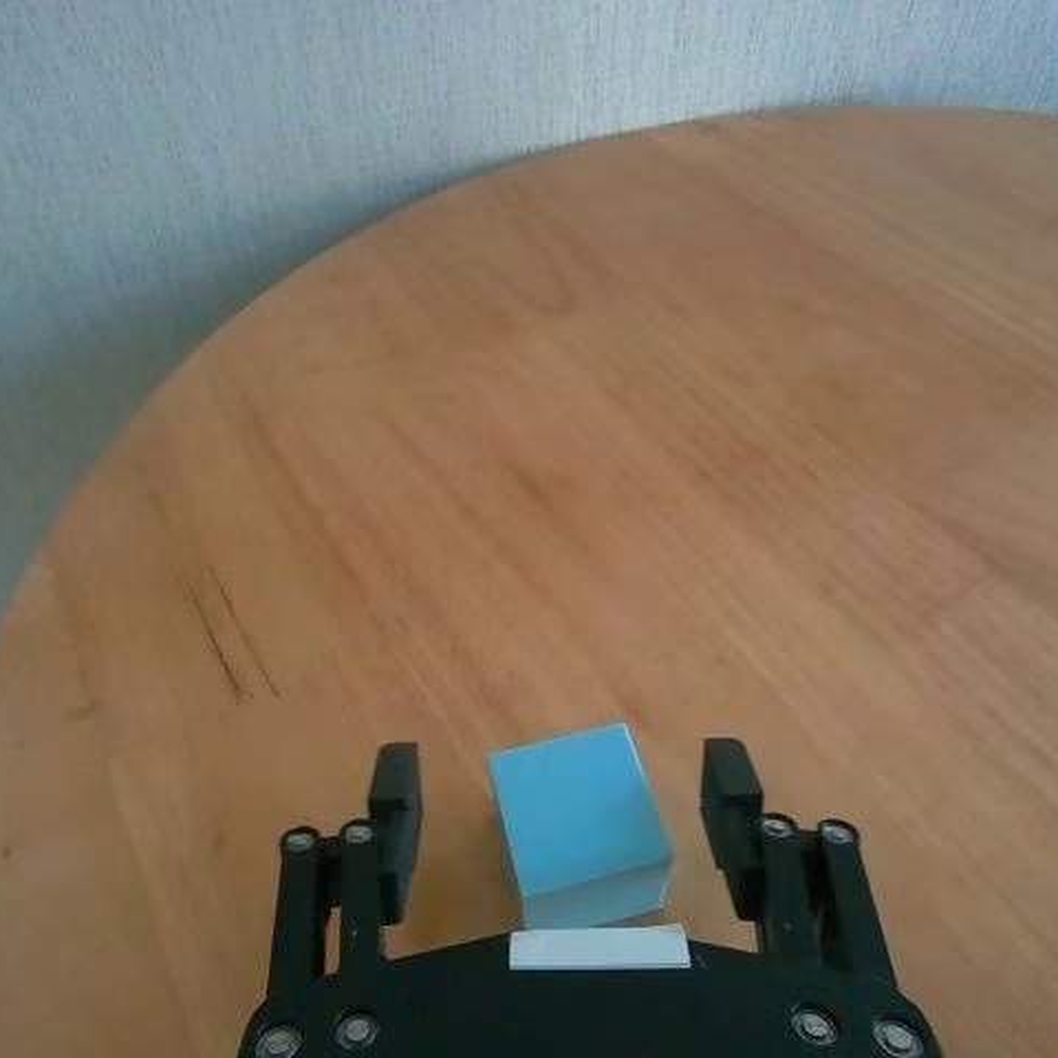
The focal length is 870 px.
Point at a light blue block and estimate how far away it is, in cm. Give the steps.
Pixel: (589, 847)
Edges: (507, 847), (658, 813)
Apparent size = √((658 − 507)² + (847 − 813)²) = 155 px
Physical size ≈ 3.0 cm
Distance = focal length × physical size ÷ apparent size = 870 × 3.0 ÷ 155 = 16.8 cm
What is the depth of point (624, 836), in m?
0.164
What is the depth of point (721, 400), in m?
0.289
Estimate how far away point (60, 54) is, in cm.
33.0
